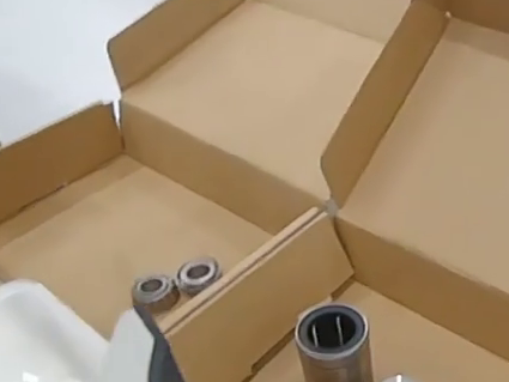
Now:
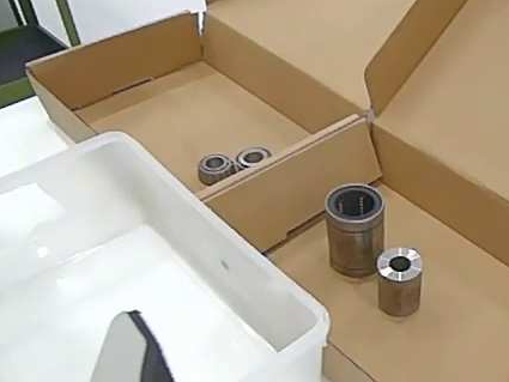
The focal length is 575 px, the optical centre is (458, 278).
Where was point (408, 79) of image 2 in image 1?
[372, 159]
